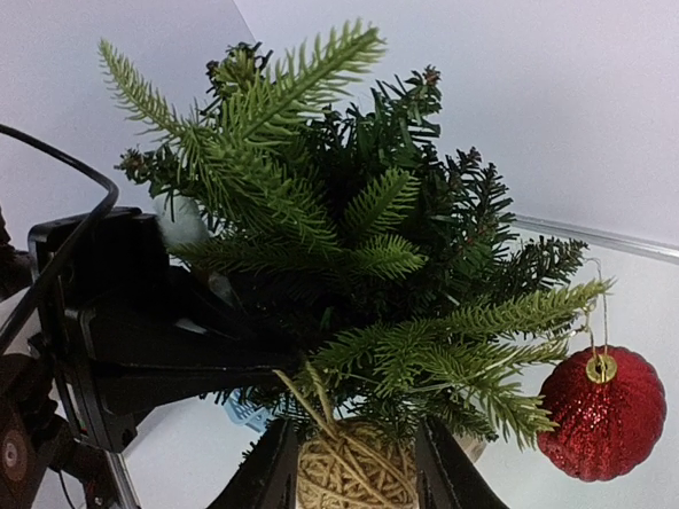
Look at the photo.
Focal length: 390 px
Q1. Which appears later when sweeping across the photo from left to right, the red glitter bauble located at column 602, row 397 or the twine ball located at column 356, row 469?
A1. The red glitter bauble

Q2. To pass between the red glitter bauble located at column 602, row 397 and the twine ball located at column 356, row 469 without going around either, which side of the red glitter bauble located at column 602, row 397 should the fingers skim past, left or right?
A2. Left

